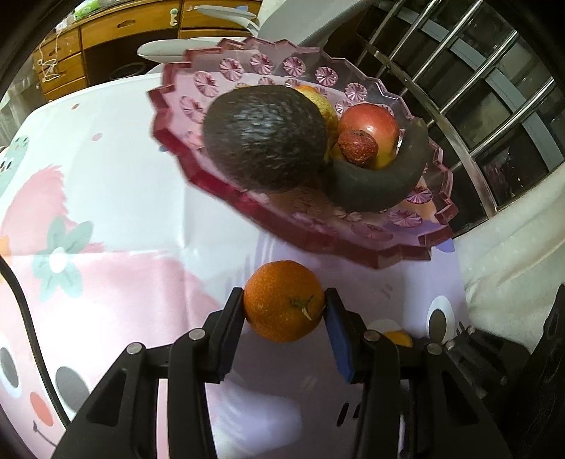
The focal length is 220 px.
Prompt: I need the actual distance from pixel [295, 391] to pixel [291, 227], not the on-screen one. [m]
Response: Roughly 0.117 metres in a straight line.

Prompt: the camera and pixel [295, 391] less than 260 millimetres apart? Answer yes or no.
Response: Yes.

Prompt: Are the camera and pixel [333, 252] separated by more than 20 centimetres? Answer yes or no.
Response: No.

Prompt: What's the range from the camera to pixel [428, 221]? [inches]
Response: Close to 5.4 inches.

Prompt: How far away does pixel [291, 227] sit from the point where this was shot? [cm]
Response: Pixel [291, 227] sits about 8.7 centimetres away.

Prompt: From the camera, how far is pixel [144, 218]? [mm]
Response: It's roughly 138 millimetres from the lens.

